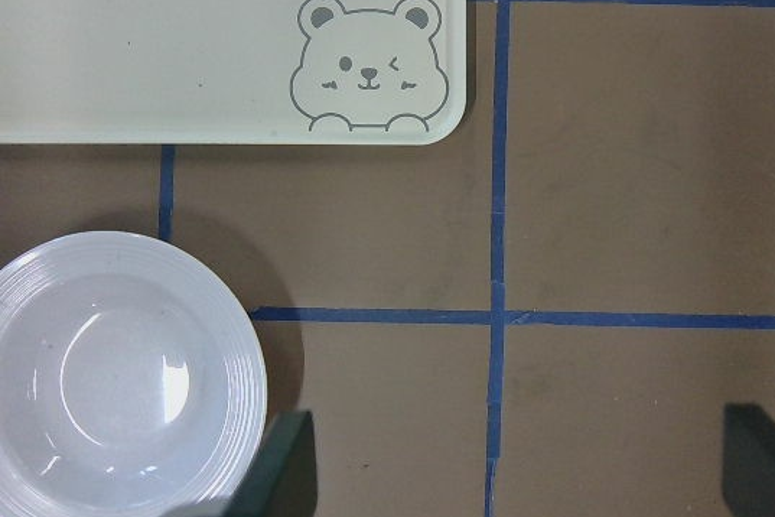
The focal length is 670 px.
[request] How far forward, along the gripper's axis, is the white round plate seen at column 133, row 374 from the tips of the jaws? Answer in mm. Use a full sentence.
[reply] The forward distance from the fingertips along the gripper's pointing direction to the white round plate seen at column 133, row 374 is 315 millimeters.
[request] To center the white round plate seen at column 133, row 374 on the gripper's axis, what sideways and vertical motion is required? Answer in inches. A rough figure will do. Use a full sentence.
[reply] The in-plane displacement from the gripper axis to the white round plate seen at column 133, row 374 amounts to 10 inches left and 5 inches down.
